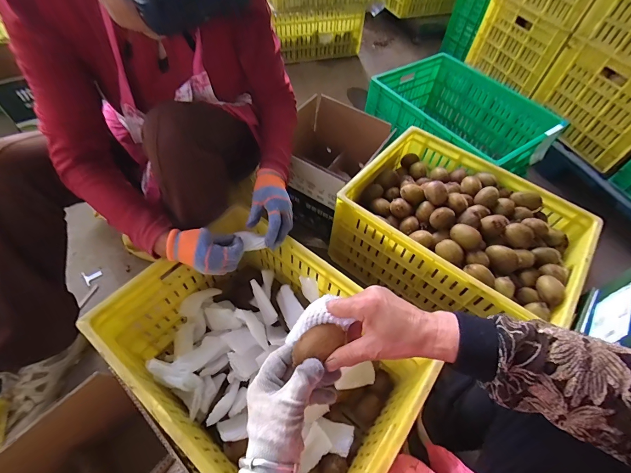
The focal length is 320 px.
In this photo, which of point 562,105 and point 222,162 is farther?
point 562,105

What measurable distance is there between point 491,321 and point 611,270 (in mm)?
1034

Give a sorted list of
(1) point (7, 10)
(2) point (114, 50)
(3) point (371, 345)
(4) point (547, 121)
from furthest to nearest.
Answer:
(4) point (547, 121) → (2) point (114, 50) → (1) point (7, 10) → (3) point (371, 345)

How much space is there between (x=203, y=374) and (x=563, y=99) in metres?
1.29

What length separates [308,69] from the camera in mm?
1556

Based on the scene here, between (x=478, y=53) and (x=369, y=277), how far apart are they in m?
1.04

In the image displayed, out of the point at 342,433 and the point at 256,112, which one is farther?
the point at 256,112

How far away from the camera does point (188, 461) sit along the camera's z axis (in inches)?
16.00

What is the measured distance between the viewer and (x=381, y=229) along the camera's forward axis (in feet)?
2.19

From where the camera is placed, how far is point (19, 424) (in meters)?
0.60

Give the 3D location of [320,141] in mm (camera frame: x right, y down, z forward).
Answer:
(17, -311, 1035)

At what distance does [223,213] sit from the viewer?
66.1cm

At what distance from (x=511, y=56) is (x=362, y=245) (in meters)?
0.94

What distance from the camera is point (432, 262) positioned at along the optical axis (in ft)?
2.05

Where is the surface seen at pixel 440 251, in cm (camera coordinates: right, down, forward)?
(25.5, 3.1, 64.5)

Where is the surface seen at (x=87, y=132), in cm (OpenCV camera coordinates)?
(-37.3, -17.0, 51.5)

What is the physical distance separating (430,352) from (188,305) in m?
0.52

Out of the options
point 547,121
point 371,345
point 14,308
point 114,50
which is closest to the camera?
point 371,345

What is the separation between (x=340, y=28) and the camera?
145.3cm

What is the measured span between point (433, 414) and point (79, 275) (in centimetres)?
89.8

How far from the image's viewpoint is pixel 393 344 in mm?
310

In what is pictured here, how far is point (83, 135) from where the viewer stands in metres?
0.51

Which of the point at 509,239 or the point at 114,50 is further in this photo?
the point at 509,239
